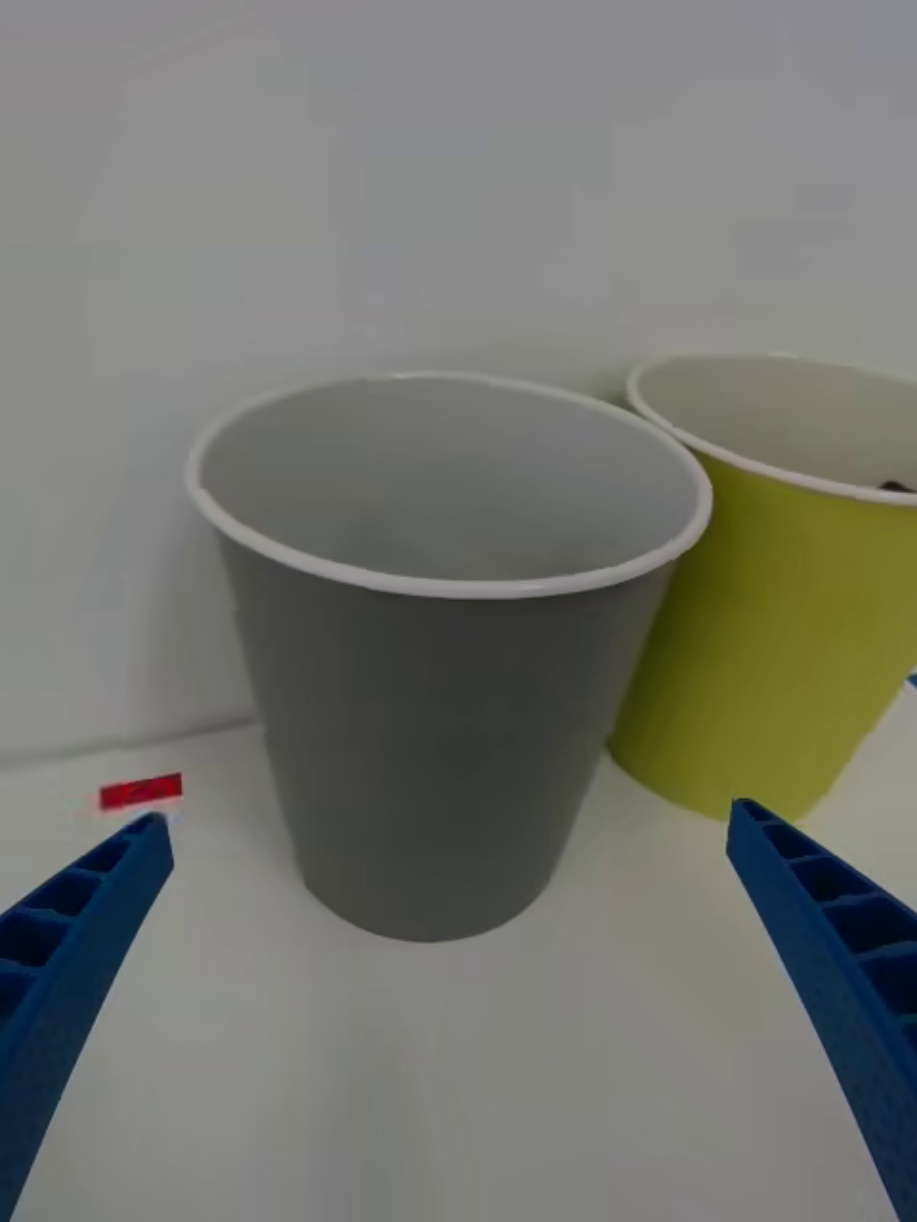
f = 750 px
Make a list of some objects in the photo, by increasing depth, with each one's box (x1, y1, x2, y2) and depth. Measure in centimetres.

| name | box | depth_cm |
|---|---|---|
| gray paper cup | [187, 374, 711, 941] | 22.7 |
| yellow-green paper cup | [611, 355, 917, 819] | 36.6 |

